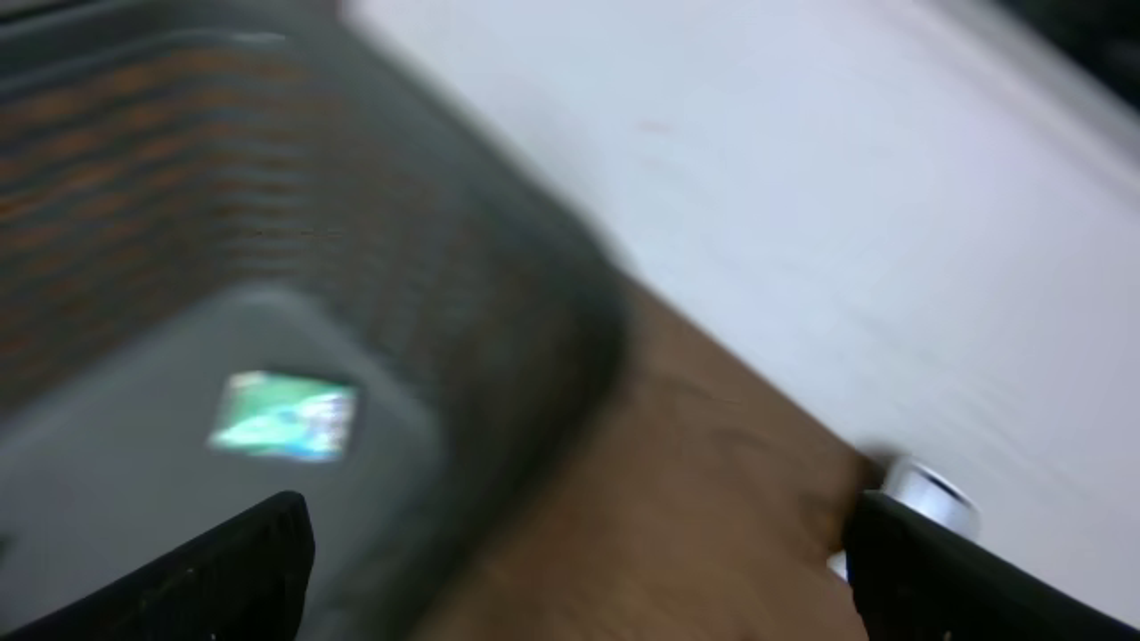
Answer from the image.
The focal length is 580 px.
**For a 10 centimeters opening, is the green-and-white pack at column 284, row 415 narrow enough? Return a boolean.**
true

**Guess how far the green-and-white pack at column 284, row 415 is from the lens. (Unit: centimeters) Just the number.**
42.9

